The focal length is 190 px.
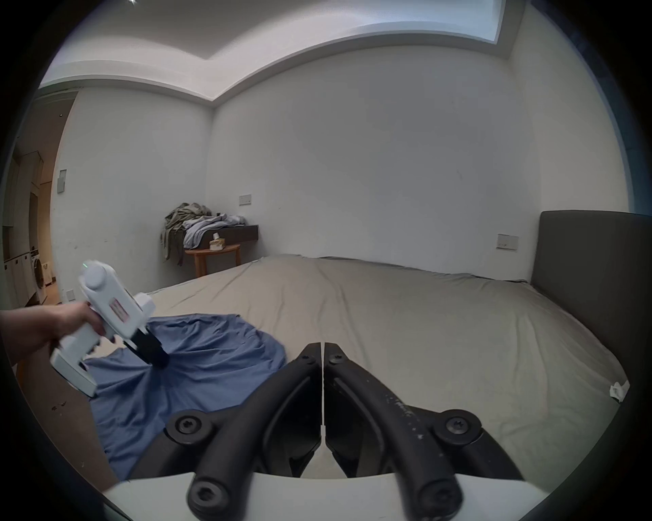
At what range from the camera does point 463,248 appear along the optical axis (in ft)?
3.474

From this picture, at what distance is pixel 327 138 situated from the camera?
1286 mm

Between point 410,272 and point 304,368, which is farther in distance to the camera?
point 410,272

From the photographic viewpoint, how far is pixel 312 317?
23.98 inches

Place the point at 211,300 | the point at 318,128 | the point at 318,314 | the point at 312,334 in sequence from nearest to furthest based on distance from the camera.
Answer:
the point at 312,334, the point at 318,314, the point at 211,300, the point at 318,128

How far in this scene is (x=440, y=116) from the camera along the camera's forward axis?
0.914m

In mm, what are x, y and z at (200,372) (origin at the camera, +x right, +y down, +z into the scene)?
(-274, 244, 314)

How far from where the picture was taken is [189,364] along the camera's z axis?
0.320 meters

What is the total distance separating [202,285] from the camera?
2.762 ft

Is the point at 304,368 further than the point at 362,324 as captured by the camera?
No

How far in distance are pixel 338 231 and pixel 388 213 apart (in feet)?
1.282

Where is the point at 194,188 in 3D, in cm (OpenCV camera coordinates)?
(-156.4, -86.4, 183.1)

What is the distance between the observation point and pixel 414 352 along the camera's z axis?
1.384 ft

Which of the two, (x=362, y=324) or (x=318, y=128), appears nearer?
(x=362, y=324)

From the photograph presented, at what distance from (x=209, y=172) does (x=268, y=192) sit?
3.456ft

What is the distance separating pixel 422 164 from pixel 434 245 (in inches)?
21.52

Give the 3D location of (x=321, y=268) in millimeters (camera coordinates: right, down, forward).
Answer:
(-30, 45, 1207)

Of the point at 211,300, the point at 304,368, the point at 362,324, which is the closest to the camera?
the point at 304,368

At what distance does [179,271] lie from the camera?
1.806m

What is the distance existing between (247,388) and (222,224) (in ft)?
4.384

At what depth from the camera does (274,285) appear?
0.891m

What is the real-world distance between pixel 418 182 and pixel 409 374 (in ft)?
3.773

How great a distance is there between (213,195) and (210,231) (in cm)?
101.5
